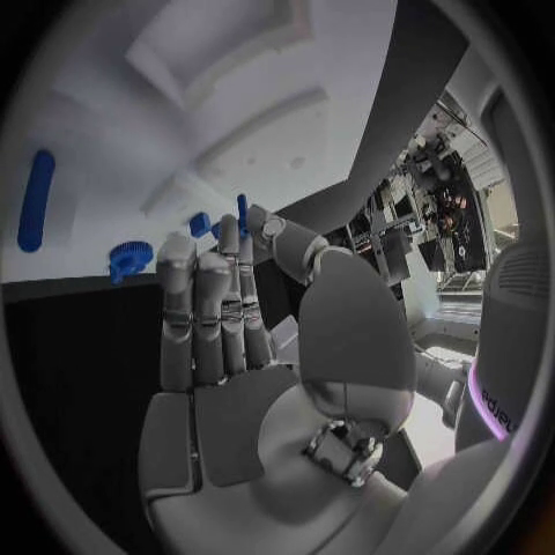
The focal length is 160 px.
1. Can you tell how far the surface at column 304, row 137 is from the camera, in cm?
11.2
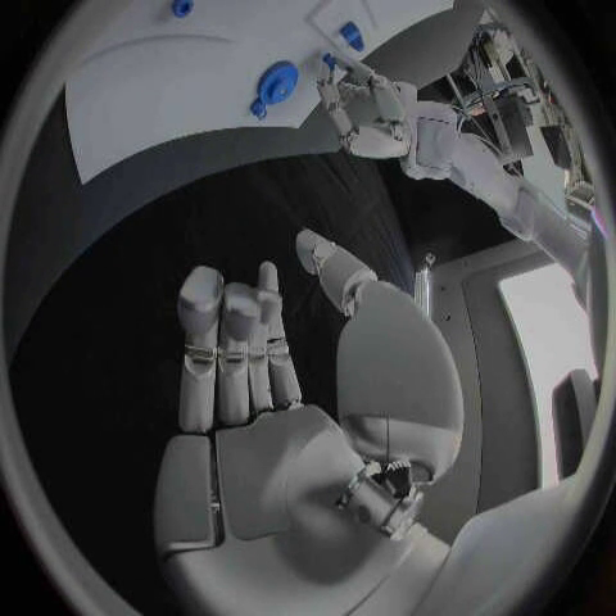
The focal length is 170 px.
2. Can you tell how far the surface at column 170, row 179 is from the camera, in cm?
18.7
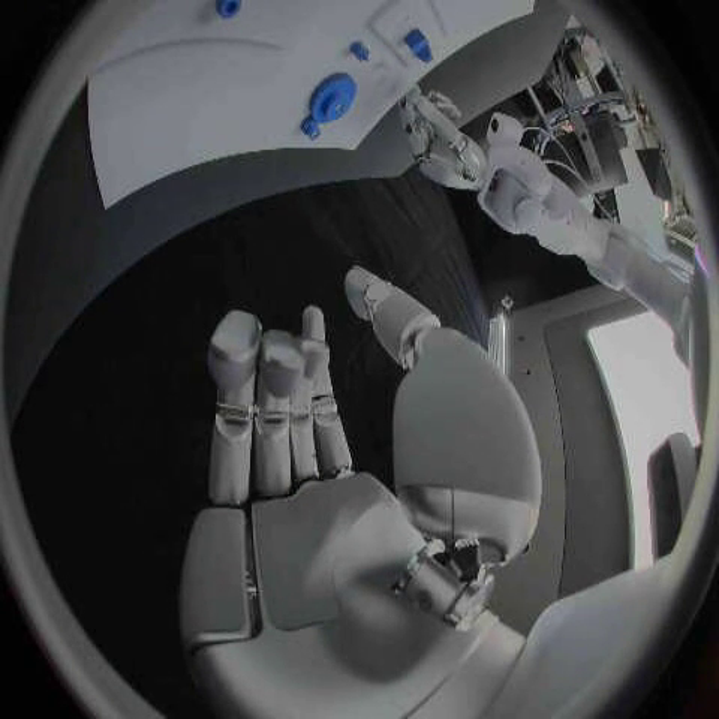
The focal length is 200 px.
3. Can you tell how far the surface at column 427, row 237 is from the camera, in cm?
152.6
